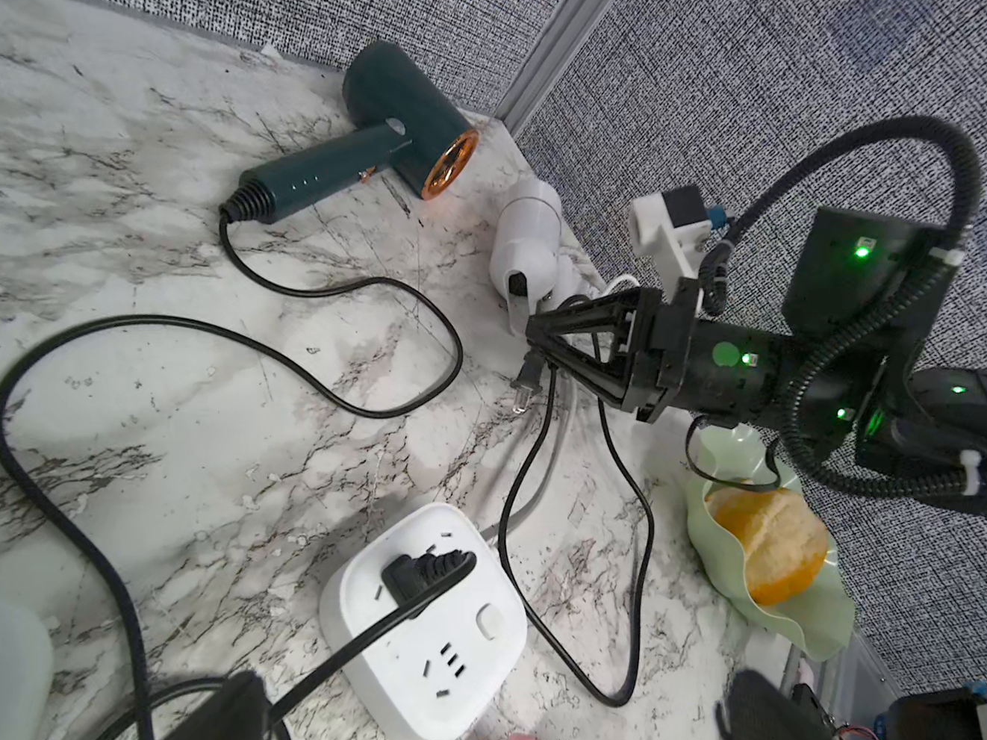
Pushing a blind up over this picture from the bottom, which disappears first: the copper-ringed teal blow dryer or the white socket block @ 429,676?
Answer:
The white socket block
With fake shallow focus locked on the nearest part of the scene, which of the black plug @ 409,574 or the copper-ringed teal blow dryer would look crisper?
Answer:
The black plug
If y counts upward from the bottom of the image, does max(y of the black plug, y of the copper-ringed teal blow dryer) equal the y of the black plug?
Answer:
No
